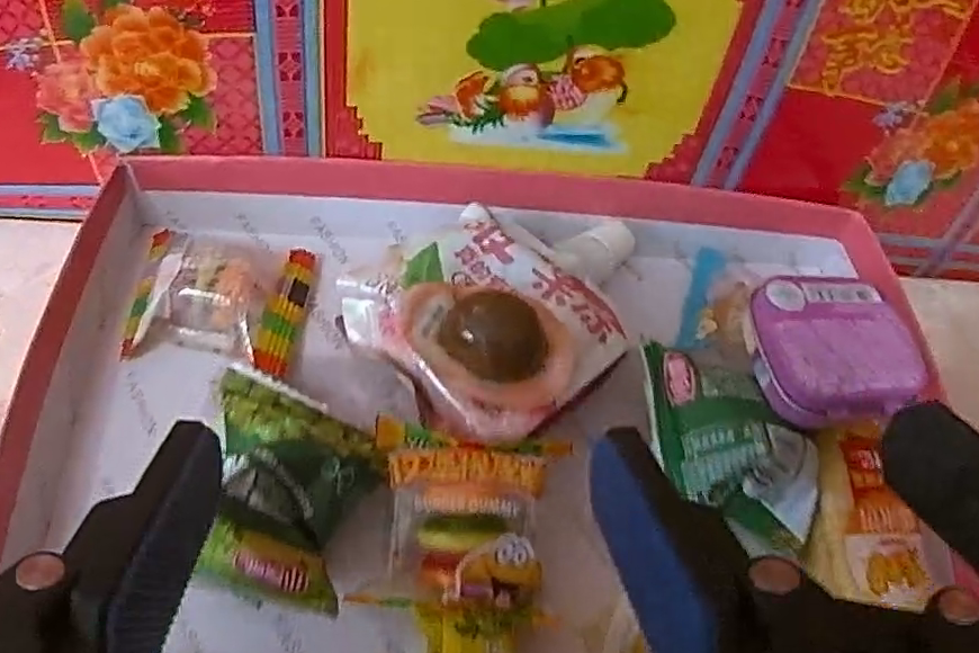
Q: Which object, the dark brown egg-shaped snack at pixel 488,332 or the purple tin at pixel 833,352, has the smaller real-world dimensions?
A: dark brown egg-shaped snack
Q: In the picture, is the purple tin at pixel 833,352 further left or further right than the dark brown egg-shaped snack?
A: right
